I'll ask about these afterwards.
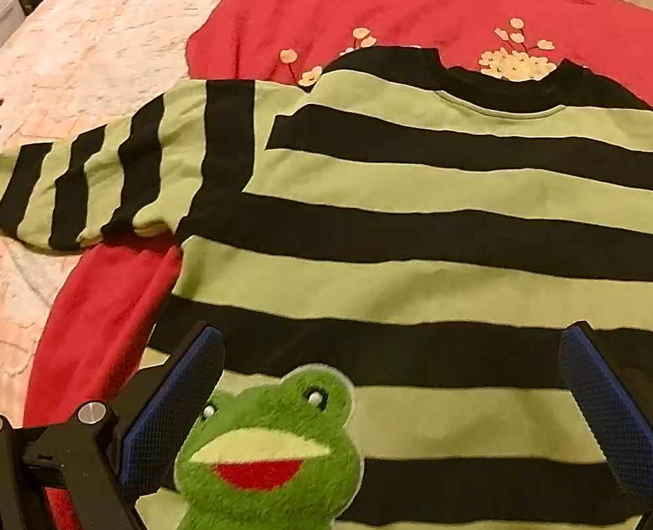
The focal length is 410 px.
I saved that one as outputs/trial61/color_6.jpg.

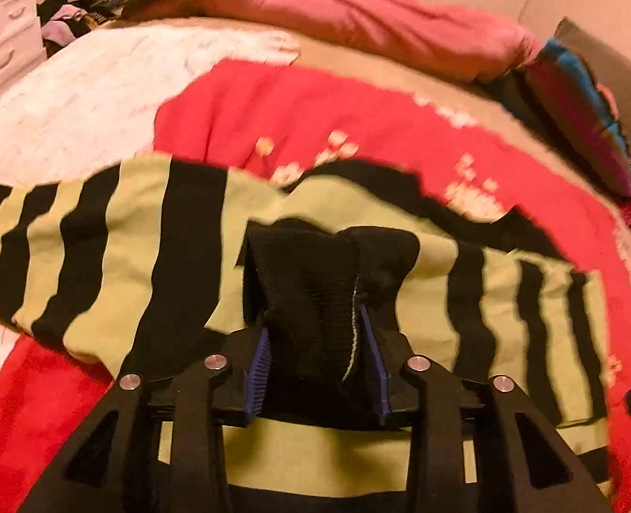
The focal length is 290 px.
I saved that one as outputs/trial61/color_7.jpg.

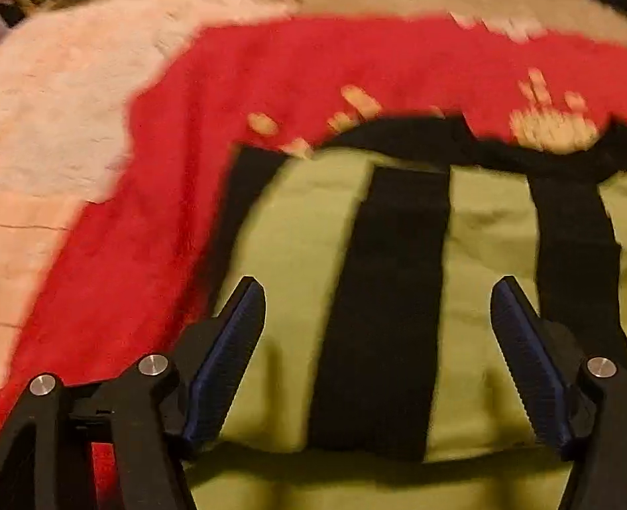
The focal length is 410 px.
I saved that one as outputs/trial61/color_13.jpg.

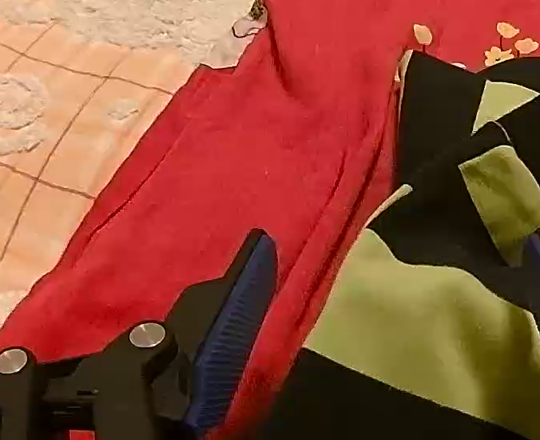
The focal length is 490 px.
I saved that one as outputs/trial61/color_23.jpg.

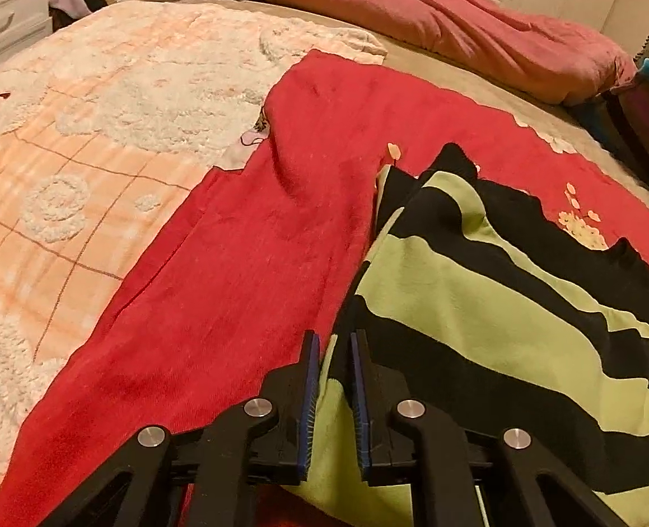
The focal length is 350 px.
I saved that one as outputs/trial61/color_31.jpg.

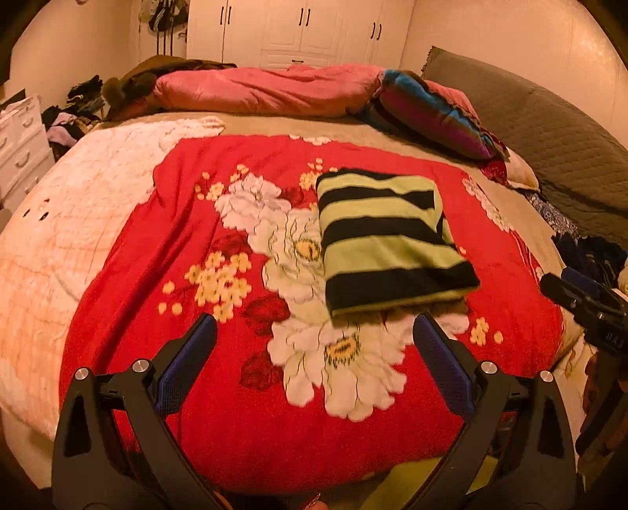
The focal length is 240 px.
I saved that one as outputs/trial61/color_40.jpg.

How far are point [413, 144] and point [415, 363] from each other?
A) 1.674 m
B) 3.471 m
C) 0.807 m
C
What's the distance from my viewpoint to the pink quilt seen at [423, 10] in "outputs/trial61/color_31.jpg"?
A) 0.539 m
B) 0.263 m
A
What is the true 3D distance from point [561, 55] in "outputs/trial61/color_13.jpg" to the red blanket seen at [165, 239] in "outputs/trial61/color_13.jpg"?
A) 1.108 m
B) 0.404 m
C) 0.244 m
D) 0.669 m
B
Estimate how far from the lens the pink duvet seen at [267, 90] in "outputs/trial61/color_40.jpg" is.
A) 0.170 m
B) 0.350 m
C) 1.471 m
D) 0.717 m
D
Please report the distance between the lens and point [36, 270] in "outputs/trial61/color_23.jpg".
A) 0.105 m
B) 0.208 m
B
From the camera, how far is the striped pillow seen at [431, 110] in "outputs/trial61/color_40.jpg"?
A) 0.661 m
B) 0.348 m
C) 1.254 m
A
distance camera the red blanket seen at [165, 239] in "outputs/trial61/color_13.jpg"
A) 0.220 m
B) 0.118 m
A
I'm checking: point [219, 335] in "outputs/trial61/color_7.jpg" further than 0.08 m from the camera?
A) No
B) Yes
B
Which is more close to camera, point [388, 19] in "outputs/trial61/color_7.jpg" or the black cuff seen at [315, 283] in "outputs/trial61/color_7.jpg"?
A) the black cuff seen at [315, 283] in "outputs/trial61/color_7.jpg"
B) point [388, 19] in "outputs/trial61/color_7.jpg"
A
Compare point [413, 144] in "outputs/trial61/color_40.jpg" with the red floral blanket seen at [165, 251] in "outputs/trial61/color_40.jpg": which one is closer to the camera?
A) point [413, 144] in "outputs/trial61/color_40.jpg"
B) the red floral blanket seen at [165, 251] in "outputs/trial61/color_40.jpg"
B
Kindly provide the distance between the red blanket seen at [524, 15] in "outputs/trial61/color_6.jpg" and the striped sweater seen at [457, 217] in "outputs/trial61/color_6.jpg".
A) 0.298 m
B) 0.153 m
A
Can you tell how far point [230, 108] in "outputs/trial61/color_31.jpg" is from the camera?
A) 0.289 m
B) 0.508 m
A
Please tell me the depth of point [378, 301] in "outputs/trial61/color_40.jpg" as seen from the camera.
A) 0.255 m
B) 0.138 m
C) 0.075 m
A
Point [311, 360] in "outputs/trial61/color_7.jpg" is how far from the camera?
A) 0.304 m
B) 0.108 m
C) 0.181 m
B
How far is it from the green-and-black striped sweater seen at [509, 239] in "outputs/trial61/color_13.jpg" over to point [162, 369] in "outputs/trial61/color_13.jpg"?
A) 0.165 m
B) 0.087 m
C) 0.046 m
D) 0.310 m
A
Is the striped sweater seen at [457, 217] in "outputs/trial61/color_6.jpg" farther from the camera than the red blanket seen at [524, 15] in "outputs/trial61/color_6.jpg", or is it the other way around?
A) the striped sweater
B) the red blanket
B
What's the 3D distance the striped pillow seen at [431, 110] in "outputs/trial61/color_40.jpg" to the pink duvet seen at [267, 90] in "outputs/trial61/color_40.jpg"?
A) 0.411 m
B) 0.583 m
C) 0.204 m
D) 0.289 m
B
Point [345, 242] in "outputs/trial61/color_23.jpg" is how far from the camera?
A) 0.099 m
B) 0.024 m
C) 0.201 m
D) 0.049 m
C
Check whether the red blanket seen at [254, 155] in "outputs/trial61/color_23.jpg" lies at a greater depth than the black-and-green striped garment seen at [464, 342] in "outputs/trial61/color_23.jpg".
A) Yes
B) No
A
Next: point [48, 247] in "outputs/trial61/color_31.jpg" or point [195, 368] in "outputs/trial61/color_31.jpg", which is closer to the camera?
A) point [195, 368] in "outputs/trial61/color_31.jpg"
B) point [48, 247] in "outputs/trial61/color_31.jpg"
A
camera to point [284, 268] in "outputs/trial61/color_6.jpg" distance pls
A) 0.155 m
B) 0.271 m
B
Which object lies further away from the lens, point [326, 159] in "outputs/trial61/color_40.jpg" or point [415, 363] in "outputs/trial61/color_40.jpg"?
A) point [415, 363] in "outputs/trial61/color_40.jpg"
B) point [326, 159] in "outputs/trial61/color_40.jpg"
B
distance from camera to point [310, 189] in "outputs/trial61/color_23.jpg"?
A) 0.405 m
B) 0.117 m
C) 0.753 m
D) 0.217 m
D
